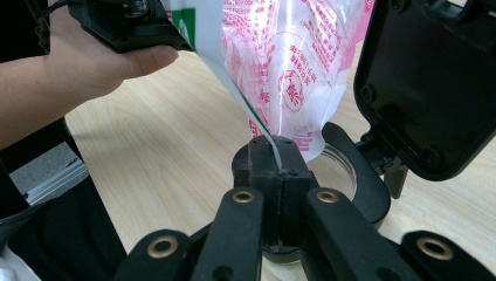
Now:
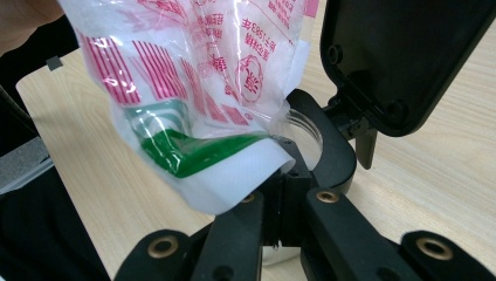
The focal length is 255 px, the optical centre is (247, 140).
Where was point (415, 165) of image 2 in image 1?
[445, 195]
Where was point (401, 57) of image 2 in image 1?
[439, 109]
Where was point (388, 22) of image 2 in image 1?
[426, 75]
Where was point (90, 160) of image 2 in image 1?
[124, 176]
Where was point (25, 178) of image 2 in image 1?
[52, 181]
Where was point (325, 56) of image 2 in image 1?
[359, 93]
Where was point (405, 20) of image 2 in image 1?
[443, 77]
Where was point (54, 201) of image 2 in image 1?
[89, 212]
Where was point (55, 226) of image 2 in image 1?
[90, 236]
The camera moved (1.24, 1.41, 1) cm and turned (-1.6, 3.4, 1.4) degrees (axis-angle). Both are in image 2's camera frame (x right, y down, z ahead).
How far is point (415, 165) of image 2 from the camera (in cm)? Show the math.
In image 1: (445, 195)
Lens distortion: small
Corrected for the turn = (445, 195) rotated by (1.6, -3.4, -1.4) degrees = (422, 181)
Shift in y = 181 - 165 = 16 px
Pixels from centre = 181 - 140 = 41 px
Depth = (focal length × move down - pixels from centre × move ahead) / shift = (255 × 1.41 - 41 × 1) / 16 = (359.55 - 41) / 16 = 318.55 / 16 = 19.9 cm
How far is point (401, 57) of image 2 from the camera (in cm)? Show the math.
In image 1: (439, 109)
Lens distortion: small
Corrected for the turn = (439, 109) rotated by (1.6, -3.4, -1.4) degrees = (416, 99)
Shift in y = 99 - 57 = 42 px
Pixels from centre = 99 - 140 = -41 px
Depth = (focal length × move down - pixels from centre × move ahead) / shift = (255 × 1.41 - (-41) × 1) / 42 = (359.55 - (-41)) / 42 = 400.55 / 42 = 9.5 cm
